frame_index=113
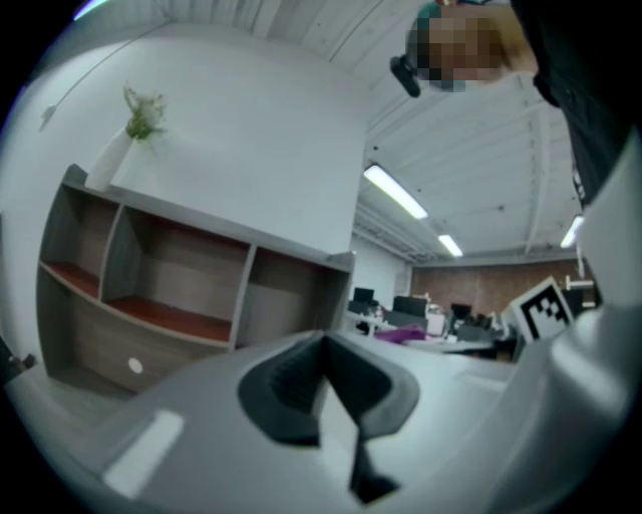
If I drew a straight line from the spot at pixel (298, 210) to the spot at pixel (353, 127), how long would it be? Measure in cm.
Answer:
62.3cm
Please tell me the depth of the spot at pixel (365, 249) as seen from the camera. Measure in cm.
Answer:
406.8cm
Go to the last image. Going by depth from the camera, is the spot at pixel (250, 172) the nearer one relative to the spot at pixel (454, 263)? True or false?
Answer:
True
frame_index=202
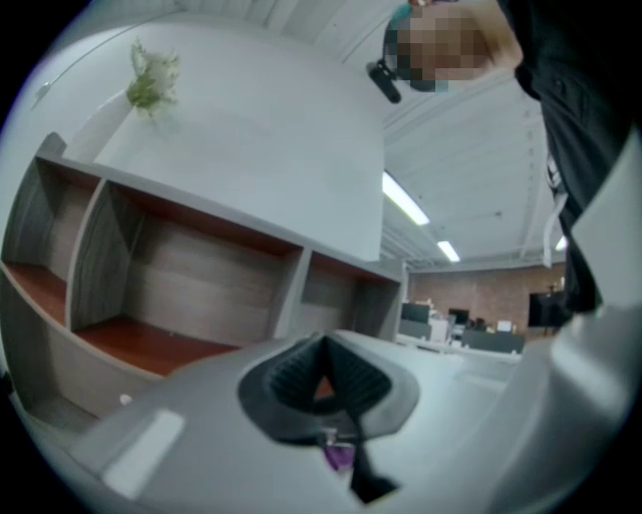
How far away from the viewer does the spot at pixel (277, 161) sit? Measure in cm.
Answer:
33.6cm
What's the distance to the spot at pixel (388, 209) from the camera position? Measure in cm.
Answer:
247.9cm
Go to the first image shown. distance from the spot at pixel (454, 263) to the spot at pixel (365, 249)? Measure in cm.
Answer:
276.1cm
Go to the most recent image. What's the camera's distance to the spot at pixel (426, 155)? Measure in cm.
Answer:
131.3cm
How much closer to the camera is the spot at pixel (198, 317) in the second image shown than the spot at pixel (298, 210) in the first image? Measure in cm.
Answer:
25.7cm
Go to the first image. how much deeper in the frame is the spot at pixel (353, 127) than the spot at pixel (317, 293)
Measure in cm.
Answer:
17.0cm
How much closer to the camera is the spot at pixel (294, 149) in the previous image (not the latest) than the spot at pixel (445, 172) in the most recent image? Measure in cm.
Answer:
93.8cm
